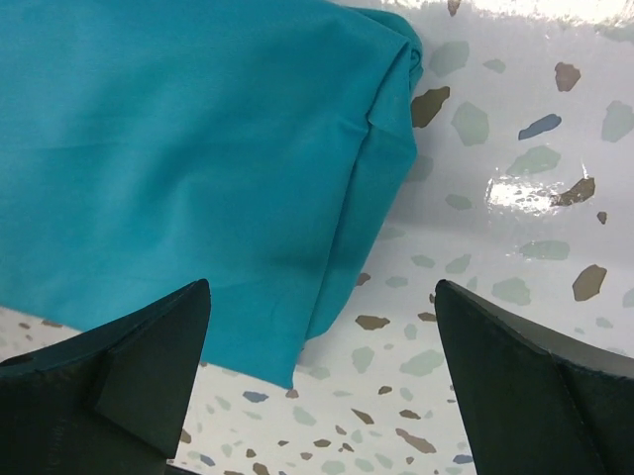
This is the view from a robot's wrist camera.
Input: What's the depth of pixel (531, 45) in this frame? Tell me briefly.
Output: The camera is 14.6 centimeters from pixel (531, 45).
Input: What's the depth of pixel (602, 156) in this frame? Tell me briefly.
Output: The camera is 15.8 centimeters from pixel (602, 156).
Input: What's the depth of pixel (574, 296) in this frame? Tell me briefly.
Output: The camera is 18.8 centimeters from pixel (574, 296).
